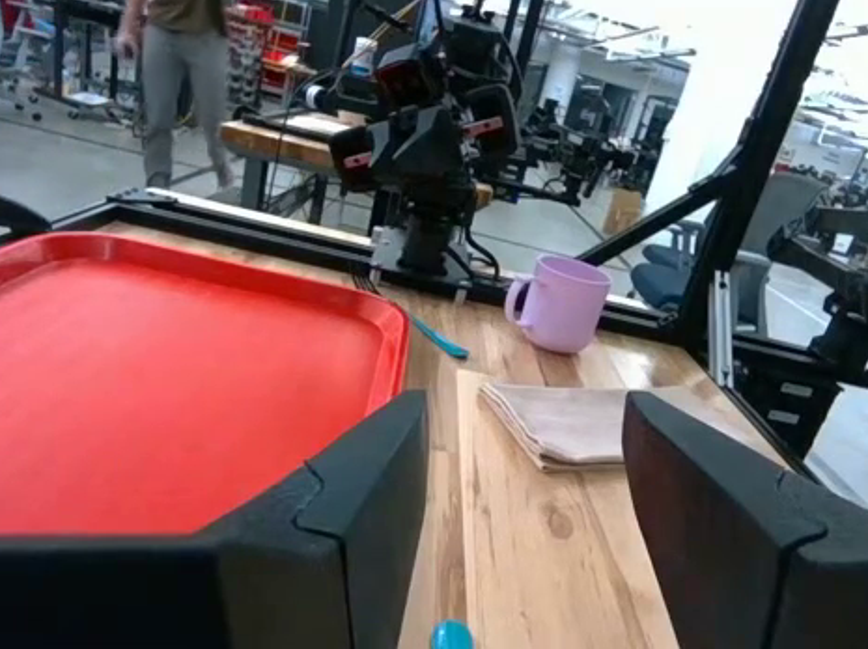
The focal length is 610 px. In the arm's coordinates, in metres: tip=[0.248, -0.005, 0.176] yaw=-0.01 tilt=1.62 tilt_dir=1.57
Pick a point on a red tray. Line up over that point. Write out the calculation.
Red tray: pixel (122, 375)
Where the gripper would land: below the picture
Offset right in the picture ≈ -0.228 m
Offset up in the picture ≈ 0.290 m
Picture right, in the arm's axes = (cos(yaw), sin(yaw)) = (cos(-0.01), sin(-0.01)) = (1.000, -0.010)
Picture up, in the arm's axes = (-sin(yaw), cos(yaw)) = (0.010, 1.000)
Move = offset right × picture right + offset up × picture up = -0.228 × (1.000, -0.010) + 0.290 × (0.010, 1.000) = (-0.225, 0.292) m
Goal = tip + move = (0.248, -0.005) + (-0.225, 0.292) = (0.023, 0.287) m
Distance to move = √((-0.225)² + 0.292²) = 0.369 m
Lined up already (within 0.02 m)? 0.369 ≥ 0.02, so no
